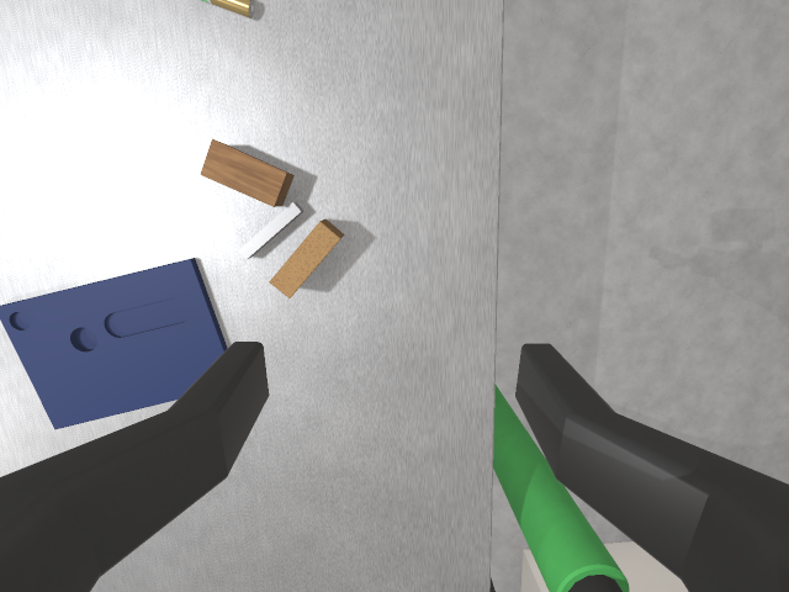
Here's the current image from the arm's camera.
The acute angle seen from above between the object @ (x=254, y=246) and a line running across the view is 40 degrees.
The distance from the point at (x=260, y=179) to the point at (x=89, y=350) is 24 centimetres.
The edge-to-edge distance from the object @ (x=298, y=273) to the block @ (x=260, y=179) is 4 centimetres.
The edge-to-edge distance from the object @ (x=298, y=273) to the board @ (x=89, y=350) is 7 centimetres.
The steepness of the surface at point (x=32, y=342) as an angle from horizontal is 0 degrees.
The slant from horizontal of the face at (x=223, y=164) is 0 degrees.
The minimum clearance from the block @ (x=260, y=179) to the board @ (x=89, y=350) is 8 centimetres.
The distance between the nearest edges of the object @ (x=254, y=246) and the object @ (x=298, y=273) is 2 centimetres.
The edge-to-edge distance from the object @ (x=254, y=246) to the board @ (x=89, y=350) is 5 centimetres.
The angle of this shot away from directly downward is 14 degrees.
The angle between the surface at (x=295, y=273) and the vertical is 90 degrees.
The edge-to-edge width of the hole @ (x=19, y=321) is 2 centimetres.
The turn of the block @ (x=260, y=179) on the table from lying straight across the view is 24 degrees.
